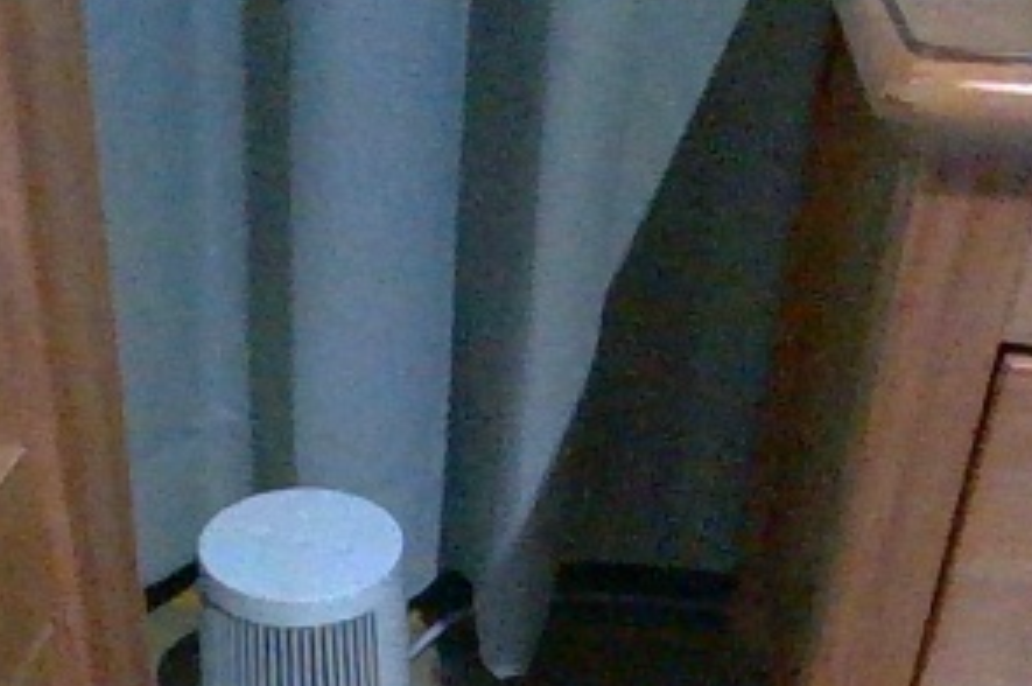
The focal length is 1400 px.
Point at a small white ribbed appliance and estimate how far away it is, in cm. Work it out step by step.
Pixel: (306, 649)
Edge pixels: (205, 684), (408, 680)
Size in pixels = sqrt((408 - 205)^2 + (684 - 680)^2) = 203 px
Actual size: about 11.7 cm
Distance from the camera = focal length * actual size / size in pixels = 1400 * 11.7 / 203 = 80.7 cm
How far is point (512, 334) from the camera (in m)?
0.847
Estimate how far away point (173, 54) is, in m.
0.762
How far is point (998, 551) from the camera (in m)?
0.480
